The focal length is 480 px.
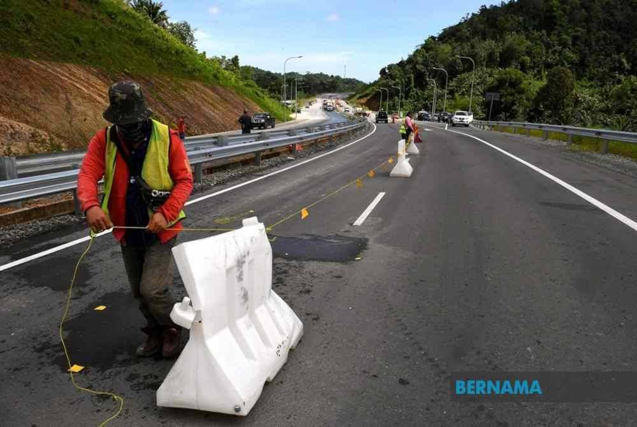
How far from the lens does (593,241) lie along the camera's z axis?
623 cm

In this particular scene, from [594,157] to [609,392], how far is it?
628 inches

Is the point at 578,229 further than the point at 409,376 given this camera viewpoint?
Yes

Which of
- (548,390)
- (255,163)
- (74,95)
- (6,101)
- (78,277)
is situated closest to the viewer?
(548,390)

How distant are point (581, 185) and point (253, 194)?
7.25 m

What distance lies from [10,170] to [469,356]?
7.15 metres

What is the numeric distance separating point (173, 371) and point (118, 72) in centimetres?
3136

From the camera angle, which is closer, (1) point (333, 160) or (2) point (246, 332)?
(2) point (246, 332)

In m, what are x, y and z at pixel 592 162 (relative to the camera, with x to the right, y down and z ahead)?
(8.73, -1.64, 15.25)

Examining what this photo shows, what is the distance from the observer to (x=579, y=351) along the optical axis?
138 inches

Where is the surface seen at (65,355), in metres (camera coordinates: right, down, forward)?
(-1.86, 1.05, 3.52)

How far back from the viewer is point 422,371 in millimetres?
3285

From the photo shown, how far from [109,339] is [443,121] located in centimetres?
6548

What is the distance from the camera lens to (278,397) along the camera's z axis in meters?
3.02

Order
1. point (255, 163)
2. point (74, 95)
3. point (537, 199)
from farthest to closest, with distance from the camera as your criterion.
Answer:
1. point (74, 95)
2. point (255, 163)
3. point (537, 199)

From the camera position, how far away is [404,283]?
493 cm

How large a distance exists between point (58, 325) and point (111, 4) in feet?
139

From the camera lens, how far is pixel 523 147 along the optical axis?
68.7 feet

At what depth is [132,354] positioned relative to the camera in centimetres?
355

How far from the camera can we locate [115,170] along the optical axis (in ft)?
10.5

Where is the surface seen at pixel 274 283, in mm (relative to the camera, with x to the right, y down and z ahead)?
(-455, 724, 4914)

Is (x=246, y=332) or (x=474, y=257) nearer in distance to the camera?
(x=246, y=332)

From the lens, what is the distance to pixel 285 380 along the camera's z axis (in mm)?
3211
